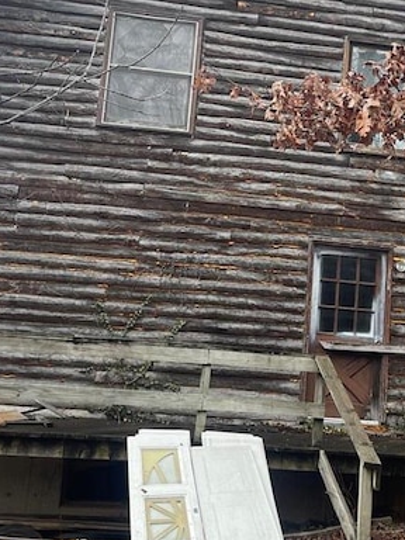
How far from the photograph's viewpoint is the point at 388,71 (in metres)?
5.72

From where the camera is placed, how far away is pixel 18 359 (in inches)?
478

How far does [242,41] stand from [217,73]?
620 millimetres

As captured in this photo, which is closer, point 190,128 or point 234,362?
point 234,362

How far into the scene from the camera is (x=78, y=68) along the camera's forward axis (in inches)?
488

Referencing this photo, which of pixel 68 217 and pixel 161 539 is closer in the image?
pixel 161 539

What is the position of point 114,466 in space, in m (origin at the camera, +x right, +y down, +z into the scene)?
(-1.07, 2.40, 12.16)

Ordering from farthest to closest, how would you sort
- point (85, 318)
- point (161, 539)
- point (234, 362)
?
1. point (85, 318)
2. point (234, 362)
3. point (161, 539)

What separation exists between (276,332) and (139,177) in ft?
8.80

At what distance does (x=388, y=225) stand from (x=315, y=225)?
3.36 ft

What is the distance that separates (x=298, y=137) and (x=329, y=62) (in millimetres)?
6870

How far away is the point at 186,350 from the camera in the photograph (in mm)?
9654

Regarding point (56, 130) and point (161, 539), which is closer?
point (161, 539)

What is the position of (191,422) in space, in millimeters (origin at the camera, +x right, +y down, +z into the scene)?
(-105, 1732, 11095)

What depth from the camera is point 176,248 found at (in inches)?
482

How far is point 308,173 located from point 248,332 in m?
2.27

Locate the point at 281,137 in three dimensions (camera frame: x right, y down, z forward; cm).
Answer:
(52, -88, 616)

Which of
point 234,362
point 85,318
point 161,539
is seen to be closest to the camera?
point 161,539

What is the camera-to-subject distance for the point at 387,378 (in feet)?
40.9

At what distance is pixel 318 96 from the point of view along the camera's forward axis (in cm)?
597

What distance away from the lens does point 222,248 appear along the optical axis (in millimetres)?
12314

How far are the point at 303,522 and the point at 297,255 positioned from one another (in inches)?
130

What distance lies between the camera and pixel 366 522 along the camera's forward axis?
827 cm
